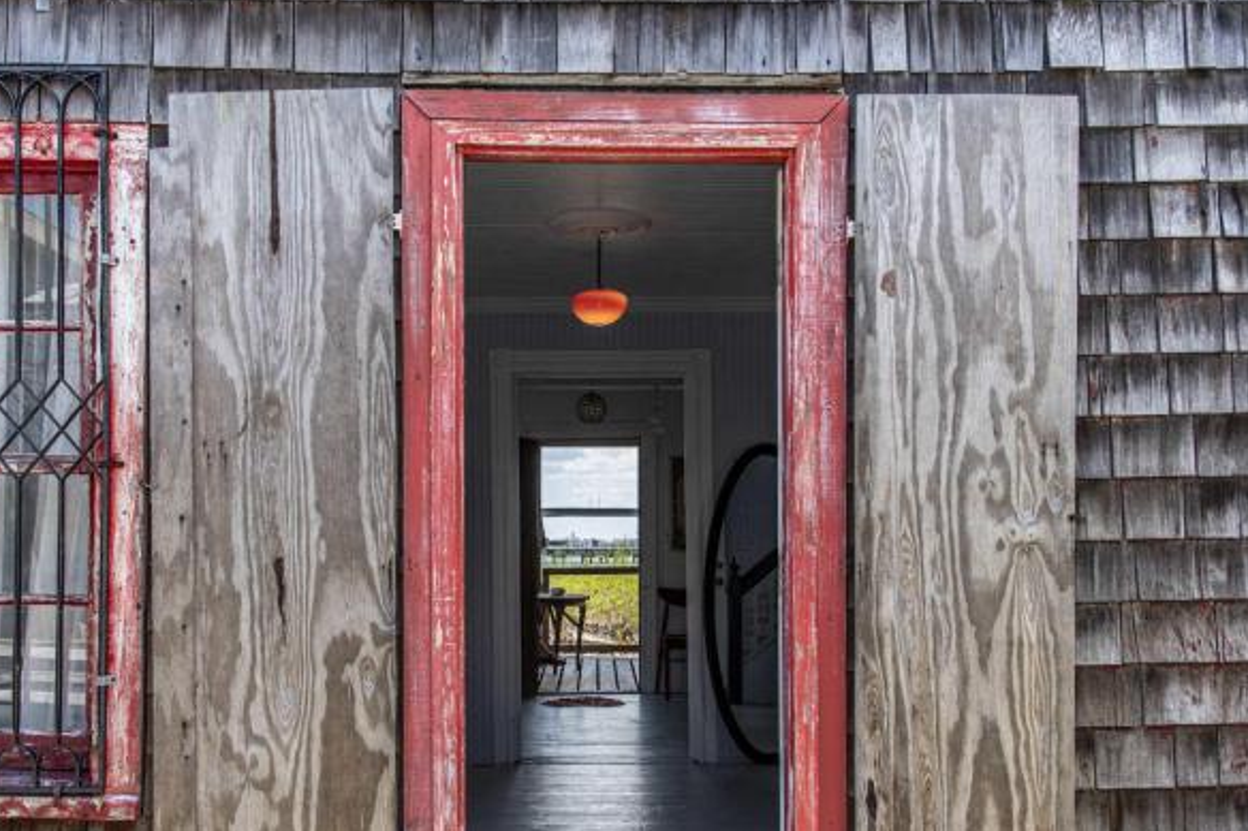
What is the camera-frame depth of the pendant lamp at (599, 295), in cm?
489.5
